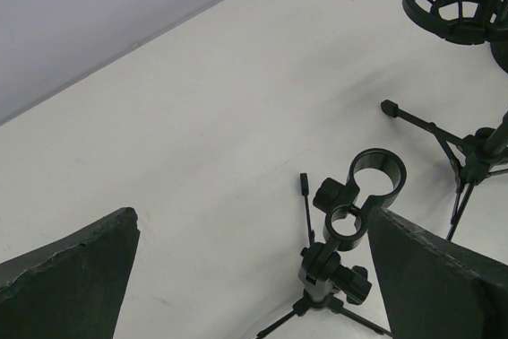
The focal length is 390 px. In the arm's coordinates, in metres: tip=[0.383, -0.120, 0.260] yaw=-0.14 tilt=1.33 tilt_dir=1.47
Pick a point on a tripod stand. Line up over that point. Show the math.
Tripod stand: at (325, 277)
Where the gripper would land: (293, 301)
Offset right in the picture ≈ 0.026 m
Offset up in the picture ≈ -0.012 m (measured in the arm's xy plane; from this camera angle, the point appears above the landing spot)
Picture right, in the arm's axes = (cos(yaw), sin(yaw)) = (cos(-0.14), sin(-0.14)) = (0.990, -0.140)
Picture up, in the arm's axes = (-sin(yaw), cos(yaw)) = (0.140, 0.990)
Move = offset right × picture right + offset up × picture up = 0.026 × (0.990, -0.140) + (-0.012) × (0.140, 0.990) = (0.024, -0.016) m
Target = tip + move = (0.383, -0.120) + (0.024, -0.016) = (0.407, -0.136) m
Distance to move = √(0.024² + (-0.016)²) = 0.029 m
Lined up to begin with (within 0.02 m)? 0.029 ≥ 0.02, so no
